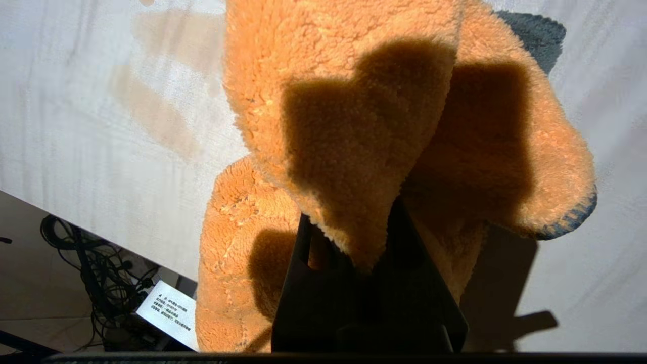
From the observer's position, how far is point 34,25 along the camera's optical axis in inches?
6.59

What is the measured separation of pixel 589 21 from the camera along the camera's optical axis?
11.6cm

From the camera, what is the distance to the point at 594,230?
133 millimetres

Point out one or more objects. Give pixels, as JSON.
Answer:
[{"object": "orange fluffy cloth", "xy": [349, 111]}]

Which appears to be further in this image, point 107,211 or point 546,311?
point 107,211

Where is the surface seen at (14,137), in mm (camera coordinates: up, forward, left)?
(27, 189, 183)

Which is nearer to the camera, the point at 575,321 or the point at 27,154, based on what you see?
the point at 575,321

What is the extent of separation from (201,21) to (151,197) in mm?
95

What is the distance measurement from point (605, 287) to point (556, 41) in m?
0.104

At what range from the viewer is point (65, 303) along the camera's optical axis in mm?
1215

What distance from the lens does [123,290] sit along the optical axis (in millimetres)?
1121

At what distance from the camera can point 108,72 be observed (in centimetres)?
16.4

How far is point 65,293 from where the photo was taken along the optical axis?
3.949 feet

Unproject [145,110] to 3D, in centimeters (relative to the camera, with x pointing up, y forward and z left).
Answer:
(3.7, 16.5, 9.2)

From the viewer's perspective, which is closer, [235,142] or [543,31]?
[543,31]

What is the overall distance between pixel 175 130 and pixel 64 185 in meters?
0.087

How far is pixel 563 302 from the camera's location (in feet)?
0.466

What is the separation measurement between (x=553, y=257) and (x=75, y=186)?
25.1cm
